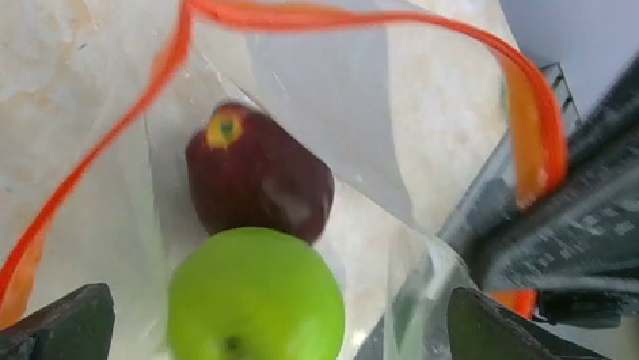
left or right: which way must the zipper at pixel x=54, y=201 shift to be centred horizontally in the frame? right
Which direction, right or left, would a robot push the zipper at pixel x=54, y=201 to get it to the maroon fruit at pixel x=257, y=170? right
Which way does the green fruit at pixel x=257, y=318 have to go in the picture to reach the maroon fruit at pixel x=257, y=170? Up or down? up
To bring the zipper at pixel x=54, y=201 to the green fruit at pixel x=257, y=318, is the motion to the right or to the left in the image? right
